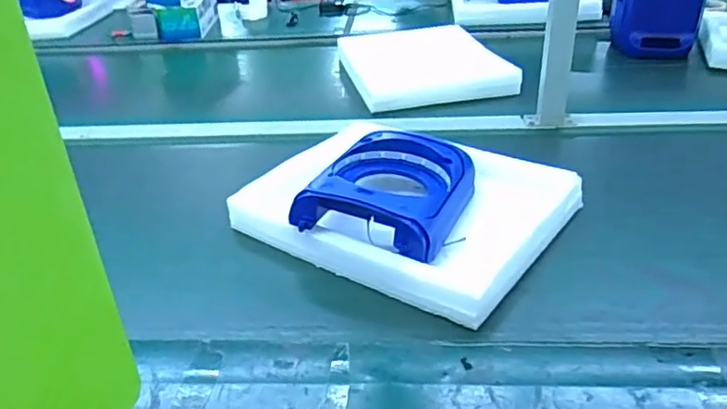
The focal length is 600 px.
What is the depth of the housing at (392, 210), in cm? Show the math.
Edge pixels: (317, 175), (463, 211)
Real size ≈ 18.2 cm
Size in pixels = √((463 - 317)² + (211 - 175)²) = 150 px
Depth = focal length × real size / size in pixels = 600 × 18.2 / 150 = 72.8 cm
